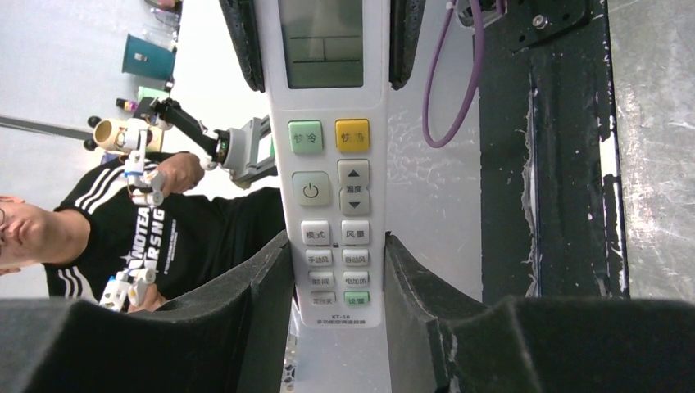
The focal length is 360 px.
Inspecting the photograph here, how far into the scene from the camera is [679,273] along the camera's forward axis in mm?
227

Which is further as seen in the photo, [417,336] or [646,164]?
[646,164]

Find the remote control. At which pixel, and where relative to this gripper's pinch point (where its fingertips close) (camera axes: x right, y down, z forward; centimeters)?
(336,164), offset (0.0, -2.8, -3.7)

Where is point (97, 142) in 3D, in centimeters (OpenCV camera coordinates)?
(-153.9, -31.7, 211.0)

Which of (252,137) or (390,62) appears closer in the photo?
(390,62)

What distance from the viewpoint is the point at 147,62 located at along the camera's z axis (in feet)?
7.672

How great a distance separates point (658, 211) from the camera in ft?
0.787

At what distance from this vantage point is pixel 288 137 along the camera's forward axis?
0.354ft

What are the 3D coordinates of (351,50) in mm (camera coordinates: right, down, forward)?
(-1, -39, 96)

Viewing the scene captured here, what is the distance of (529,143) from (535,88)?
0.052m

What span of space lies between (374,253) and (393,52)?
0.068 meters

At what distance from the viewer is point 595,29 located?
29.1 cm

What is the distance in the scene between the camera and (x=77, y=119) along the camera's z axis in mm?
2267

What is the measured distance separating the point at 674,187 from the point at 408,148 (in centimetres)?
27.2

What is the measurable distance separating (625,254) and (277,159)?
265 millimetres

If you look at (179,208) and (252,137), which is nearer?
(252,137)

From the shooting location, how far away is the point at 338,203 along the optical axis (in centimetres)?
11.9

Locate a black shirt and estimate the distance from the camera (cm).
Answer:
(123, 238), 92.0 cm

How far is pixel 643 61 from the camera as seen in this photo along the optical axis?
26.1 centimetres
